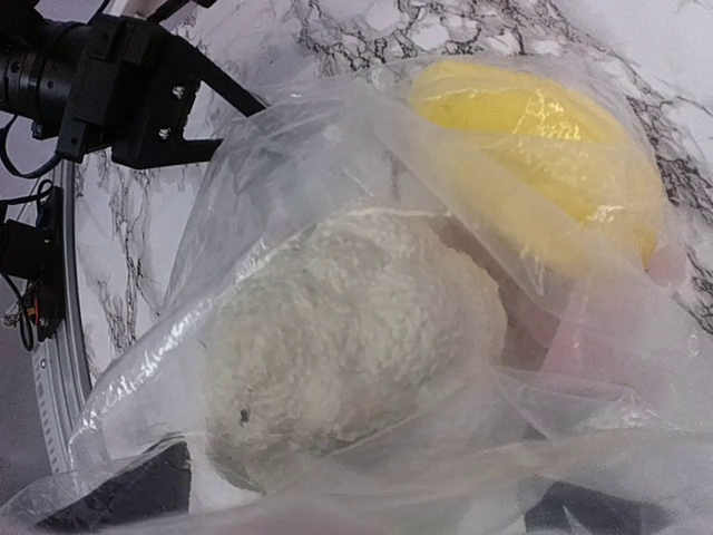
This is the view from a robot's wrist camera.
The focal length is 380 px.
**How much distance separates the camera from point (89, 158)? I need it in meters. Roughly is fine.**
0.37 m

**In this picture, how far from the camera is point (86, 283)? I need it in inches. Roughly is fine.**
12 in

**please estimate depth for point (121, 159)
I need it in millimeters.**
157 mm

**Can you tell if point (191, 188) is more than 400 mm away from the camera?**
no

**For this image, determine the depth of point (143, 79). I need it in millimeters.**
143 mm

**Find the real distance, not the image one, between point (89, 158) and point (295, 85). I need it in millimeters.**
307 mm

